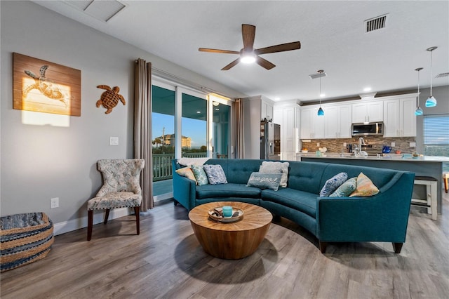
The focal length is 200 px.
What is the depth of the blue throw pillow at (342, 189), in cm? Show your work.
Edges: (334, 197), (355, 177)
Actual span: about 33.1 cm
Apparent span = sqrt((355 - 334)^2 + (197 - 177)^2) = 29 px
Depth = focal length * actual span / apparent span = 200 * 33.1 / 29 = 228.3 cm
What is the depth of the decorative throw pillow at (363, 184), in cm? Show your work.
Edges: (351, 193), (377, 193)
Actual span: about 28.3 cm
Apparent span = 377 - 351 = 26 px
Depth = focal length * actual span / apparent span = 200 * 28.3 / 26 = 217.7 cm
